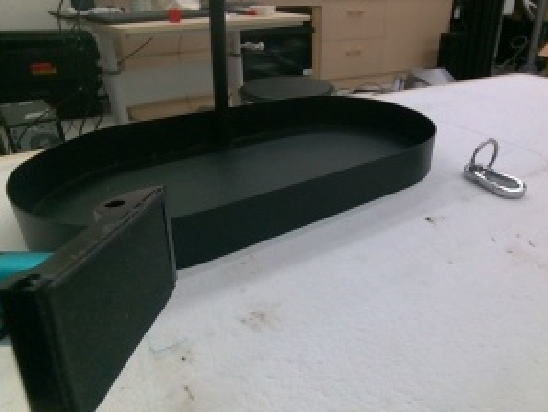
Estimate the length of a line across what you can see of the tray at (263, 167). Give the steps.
True size ~ 24.9 cm
Edges: (16, 218), (432, 152)
Size in the image = sqrt((432 - 16)**2 + (218 - 152)**2) = 421 px
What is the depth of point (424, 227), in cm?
24.7
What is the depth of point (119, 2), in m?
1.710
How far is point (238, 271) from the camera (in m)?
0.206
